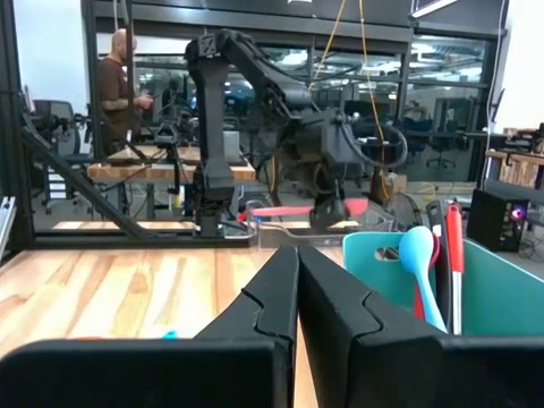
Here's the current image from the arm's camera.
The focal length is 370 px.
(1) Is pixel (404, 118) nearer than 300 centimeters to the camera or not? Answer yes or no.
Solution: No
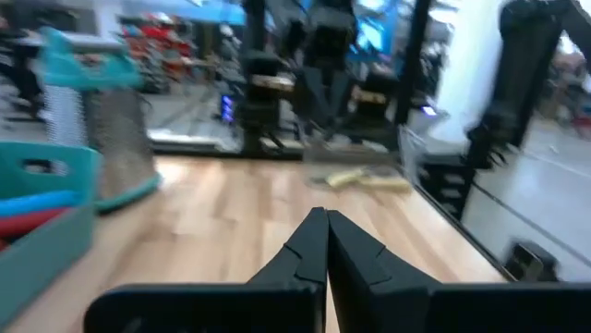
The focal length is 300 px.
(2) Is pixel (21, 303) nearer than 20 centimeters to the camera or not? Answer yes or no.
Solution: No
